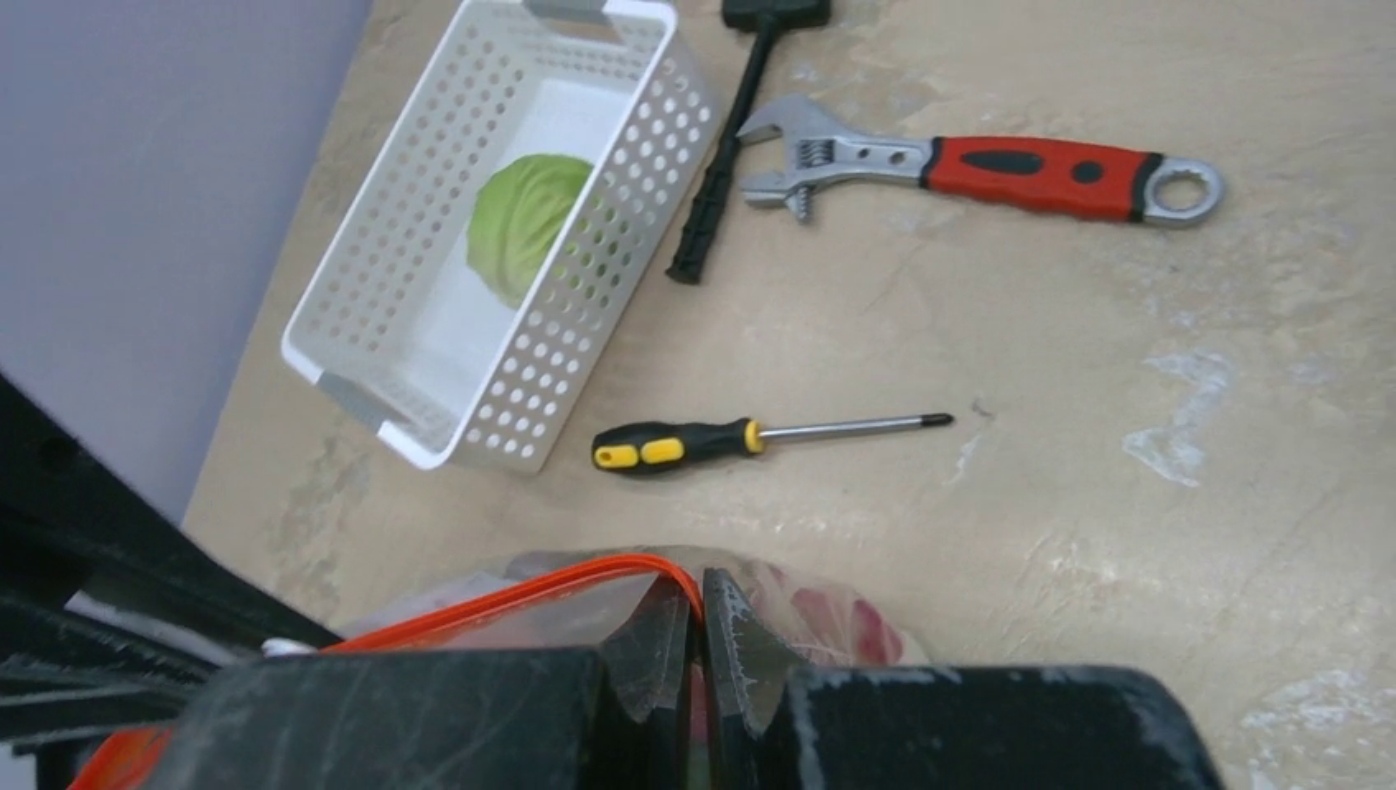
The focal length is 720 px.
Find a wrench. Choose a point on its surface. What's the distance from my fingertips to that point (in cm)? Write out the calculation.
Where the fingertips would meet: pixel (699, 580), depth ≈ 14.6 cm
Wrench: pixel (1084, 180), depth ≈ 34.0 cm
Forward = object depth - fingertip depth = 34.0 - 14.6 = 19.4 cm
Right of the fingertips ≈ 18.1 cm
Down from the fingertips ≈ -14.3 cm
Distance = √(forward² + right² + down²) = √(19.4² + 18.1² + (-14.3)²) = 30.1 cm
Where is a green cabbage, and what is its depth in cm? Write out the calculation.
Pixel: (525, 198)
Edge pixels: (482, 280), (549, 155)
Apparent span = √((549 - 482)² + (280 - 155)²) = 142 px
Physical span ≈ 8.5 cm
Distance from the camera = focal length × physical span / apparent span = 720 × 8.5 / 142 = 43.1 cm
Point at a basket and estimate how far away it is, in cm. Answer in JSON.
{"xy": [560, 74], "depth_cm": 54.7}
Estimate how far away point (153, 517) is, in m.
0.158
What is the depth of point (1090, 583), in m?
0.302
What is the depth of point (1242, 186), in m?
0.315
